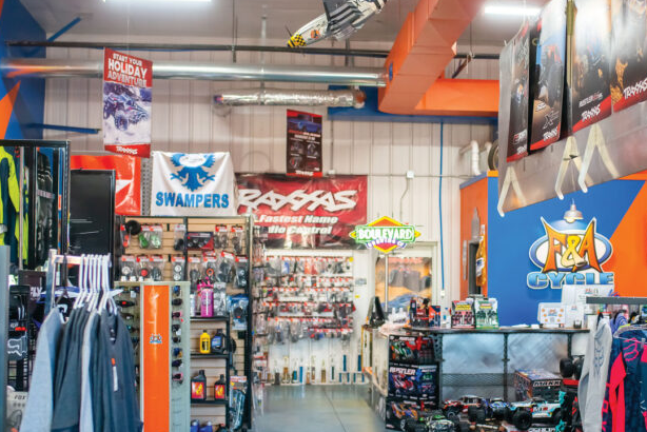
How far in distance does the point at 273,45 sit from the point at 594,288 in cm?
659

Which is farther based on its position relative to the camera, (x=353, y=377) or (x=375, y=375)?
(x=353, y=377)

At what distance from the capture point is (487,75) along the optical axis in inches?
560

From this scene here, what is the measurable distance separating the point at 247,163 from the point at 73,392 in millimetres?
11034

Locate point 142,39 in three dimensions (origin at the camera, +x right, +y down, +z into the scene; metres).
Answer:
(-2.88, -2.83, 13.83)

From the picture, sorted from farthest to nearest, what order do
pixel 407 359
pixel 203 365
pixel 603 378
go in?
pixel 407 359 → pixel 203 365 → pixel 603 378

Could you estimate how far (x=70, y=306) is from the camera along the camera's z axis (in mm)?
3864

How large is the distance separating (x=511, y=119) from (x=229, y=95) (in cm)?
878

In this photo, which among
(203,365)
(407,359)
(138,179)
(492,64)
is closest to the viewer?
(203,365)

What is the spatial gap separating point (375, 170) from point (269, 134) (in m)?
1.92

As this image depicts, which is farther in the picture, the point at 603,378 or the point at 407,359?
the point at 407,359

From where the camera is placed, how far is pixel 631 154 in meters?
2.93

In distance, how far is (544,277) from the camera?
39.3 feet

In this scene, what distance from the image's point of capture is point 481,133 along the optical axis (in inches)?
571

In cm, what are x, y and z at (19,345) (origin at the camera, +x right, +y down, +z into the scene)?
(-153, 66, 434)

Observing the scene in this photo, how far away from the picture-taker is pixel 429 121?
1450cm

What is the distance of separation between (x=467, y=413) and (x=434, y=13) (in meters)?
4.29

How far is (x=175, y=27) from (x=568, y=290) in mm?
7337

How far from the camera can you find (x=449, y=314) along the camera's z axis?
9359 mm

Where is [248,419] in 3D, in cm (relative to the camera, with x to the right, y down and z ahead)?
(-82, 224, 912)

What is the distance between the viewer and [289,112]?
12.9 meters

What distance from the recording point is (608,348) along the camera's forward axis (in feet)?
15.3

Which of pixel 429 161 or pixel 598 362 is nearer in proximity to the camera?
pixel 598 362
